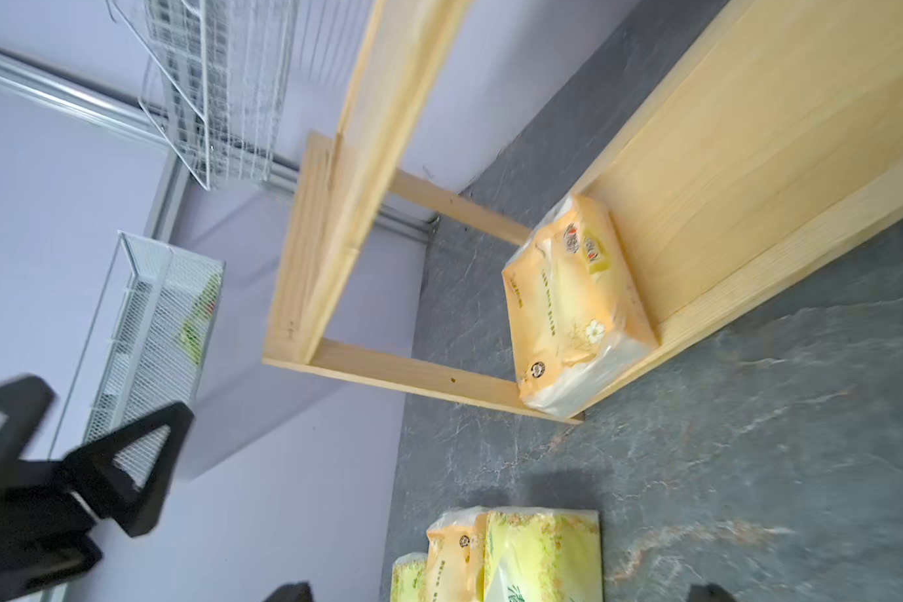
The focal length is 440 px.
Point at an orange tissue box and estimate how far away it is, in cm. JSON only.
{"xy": [576, 307], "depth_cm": 27.6}
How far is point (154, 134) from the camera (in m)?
0.646
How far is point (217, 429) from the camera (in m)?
0.628
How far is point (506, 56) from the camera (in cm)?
48.7
